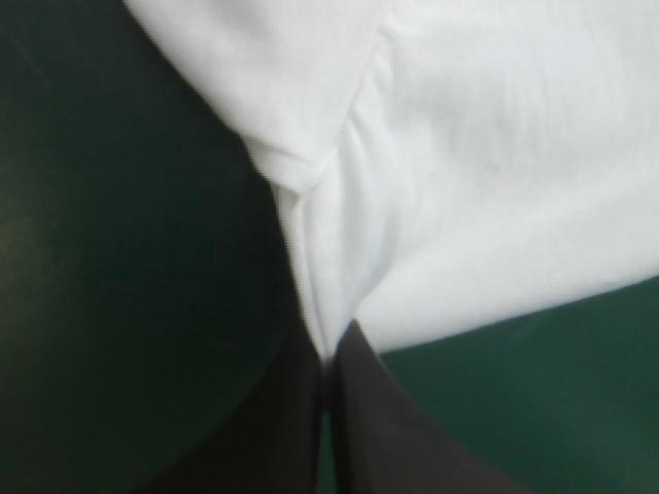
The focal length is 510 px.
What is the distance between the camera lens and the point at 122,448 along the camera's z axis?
14.5cm

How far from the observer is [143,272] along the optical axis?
137 millimetres

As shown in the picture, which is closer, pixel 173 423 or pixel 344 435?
pixel 344 435

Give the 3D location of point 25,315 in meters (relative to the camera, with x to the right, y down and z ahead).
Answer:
(-0.078, 0.024, 0.134)

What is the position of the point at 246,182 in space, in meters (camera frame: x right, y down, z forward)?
(-0.021, -0.011, 0.138)

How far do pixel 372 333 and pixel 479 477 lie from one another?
0.245ft

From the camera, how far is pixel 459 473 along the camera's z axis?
62mm

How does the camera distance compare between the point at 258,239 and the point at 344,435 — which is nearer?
the point at 344,435

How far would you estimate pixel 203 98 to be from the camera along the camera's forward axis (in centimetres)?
13.2

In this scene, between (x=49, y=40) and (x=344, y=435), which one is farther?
(x=49, y=40)

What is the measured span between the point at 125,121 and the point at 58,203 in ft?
0.088

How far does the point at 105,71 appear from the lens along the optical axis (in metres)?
0.127

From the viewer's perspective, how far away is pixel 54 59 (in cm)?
12.5

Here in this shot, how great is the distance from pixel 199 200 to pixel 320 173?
3.4 centimetres

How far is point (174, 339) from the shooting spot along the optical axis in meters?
0.142

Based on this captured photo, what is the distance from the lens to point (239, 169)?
0.448 feet

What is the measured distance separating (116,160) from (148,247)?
0.024m
